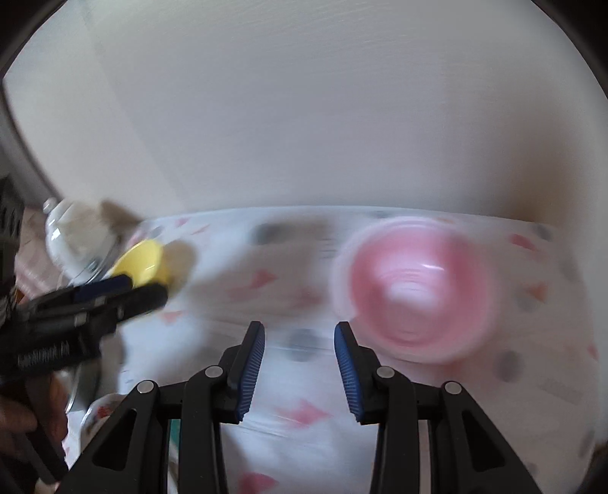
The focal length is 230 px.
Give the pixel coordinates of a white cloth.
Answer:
(296, 421)

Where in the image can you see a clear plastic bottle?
(76,235)

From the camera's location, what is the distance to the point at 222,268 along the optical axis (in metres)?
0.244

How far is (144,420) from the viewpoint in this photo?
0.158ft

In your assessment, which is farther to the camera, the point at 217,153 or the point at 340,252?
the point at 217,153

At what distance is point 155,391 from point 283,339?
121 mm

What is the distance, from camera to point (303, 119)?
0.674ft

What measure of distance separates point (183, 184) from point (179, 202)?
0.139 feet

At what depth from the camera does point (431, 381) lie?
0.126 m

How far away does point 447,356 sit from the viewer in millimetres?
131

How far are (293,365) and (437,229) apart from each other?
14.4cm

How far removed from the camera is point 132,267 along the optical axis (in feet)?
0.890

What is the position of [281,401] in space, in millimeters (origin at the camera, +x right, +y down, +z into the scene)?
(-14, 98, 146)

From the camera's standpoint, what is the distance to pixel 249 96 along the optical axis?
19.0cm

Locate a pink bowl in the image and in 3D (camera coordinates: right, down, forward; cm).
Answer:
(417, 287), at (9.5, 1.9, 17.3)

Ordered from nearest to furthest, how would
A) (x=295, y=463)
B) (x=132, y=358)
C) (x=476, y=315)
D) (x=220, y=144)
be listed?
(x=295, y=463)
(x=476, y=315)
(x=132, y=358)
(x=220, y=144)

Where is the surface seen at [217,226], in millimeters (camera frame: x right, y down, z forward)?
(-110, -50, 295)

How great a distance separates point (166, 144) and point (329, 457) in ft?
1.223

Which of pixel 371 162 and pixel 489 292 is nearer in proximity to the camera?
pixel 489 292

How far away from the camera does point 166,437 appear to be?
0.175 feet
